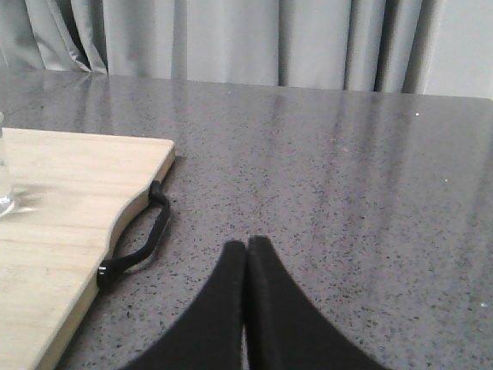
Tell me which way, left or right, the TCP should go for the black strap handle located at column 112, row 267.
Left, no doubt.
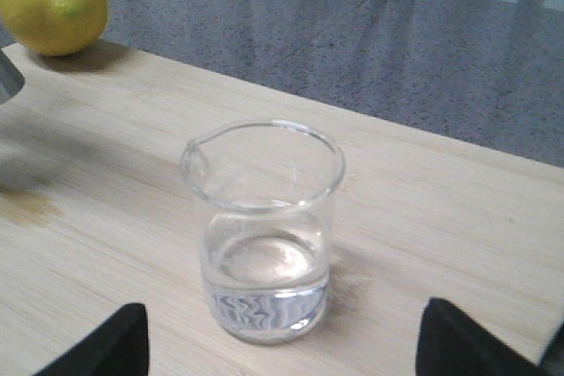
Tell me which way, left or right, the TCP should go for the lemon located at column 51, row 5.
Left, no doubt.
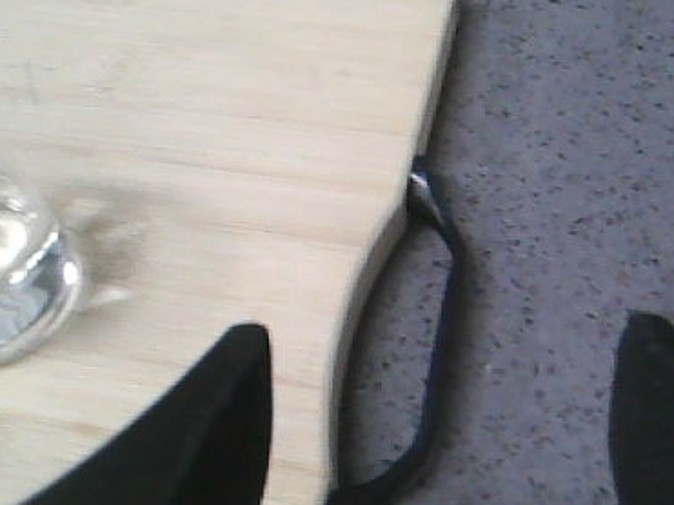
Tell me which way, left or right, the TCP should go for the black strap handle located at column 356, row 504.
Left, no doubt.
